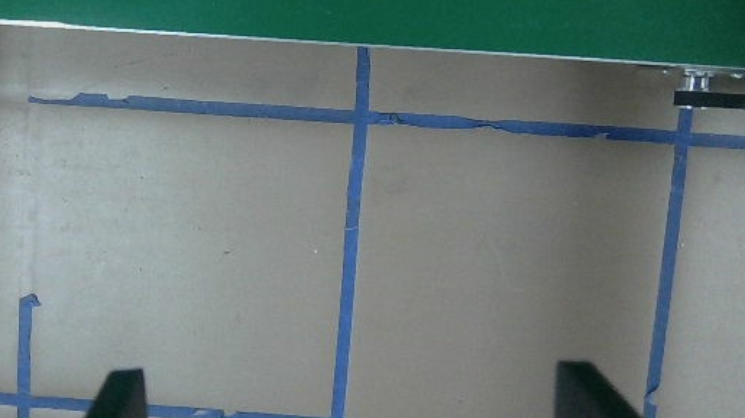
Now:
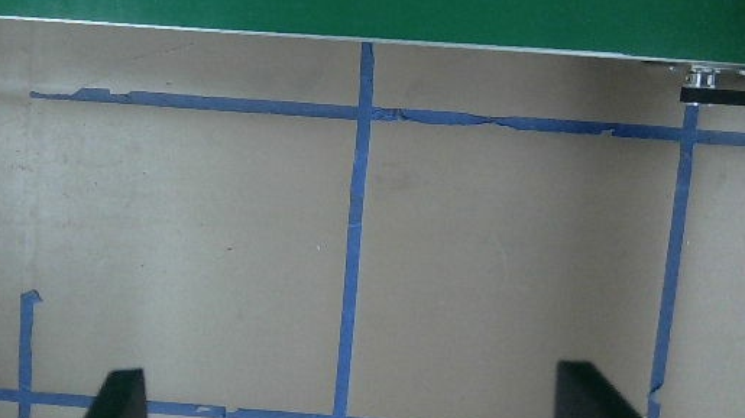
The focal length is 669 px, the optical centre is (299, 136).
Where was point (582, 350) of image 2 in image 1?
[580, 351]
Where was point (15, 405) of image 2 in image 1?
[13, 409]
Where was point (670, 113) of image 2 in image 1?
[664, 116]
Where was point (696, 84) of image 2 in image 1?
[690, 87]
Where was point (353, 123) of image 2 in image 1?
[350, 127]
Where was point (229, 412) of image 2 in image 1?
[227, 416]
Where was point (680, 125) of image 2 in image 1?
[674, 128]
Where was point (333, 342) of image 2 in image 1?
[330, 345]
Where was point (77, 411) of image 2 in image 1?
[76, 414]
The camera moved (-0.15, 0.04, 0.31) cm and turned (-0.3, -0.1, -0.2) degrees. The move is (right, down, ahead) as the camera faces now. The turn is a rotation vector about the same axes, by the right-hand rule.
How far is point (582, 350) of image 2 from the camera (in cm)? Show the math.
Same point in image 1: (580, 351)
Lens distortion: small
Without the rotation = (580, 351) rotated by (0.3, 0.1, 0.2) degrees = (580, 348)
Disparity in x = 580 − 582 = -2 px, too small to triangulate
Depth ≈ 51.5 cm
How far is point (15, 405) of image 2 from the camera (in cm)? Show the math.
Same point in image 1: (13, 409)
Lens distortion: small
Without the rotation = (13, 409) rotated by (0.3, 0.1, 0.2) degrees = (14, 404)
Disparity in x = 14 − 15 = -1 px, too small to triangulate
Depth ≈ 53.3 cm
